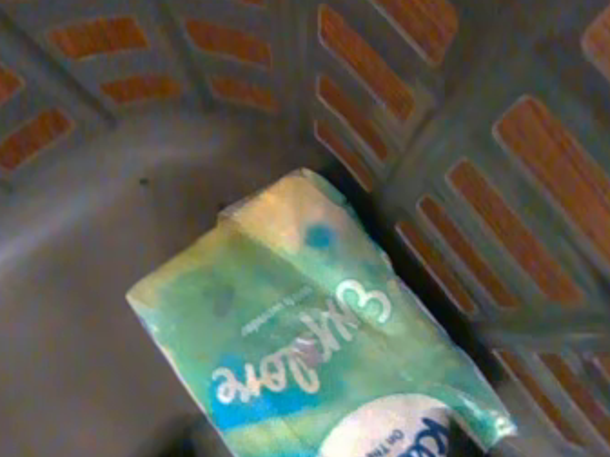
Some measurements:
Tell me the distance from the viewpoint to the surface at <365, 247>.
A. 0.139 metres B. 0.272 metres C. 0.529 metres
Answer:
A. 0.139 metres
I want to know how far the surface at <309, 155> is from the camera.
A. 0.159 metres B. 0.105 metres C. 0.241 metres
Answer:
A. 0.159 metres
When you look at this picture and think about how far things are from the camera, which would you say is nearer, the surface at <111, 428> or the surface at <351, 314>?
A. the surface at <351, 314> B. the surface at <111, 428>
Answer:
A. the surface at <351, 314>
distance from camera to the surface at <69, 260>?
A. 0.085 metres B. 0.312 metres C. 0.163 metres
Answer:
C. 0.163 metres
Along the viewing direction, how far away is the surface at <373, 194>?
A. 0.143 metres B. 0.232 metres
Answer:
A. 0.143 metres
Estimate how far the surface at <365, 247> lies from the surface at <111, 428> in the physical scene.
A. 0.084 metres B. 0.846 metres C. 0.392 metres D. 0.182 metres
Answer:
A. 0.084 metres
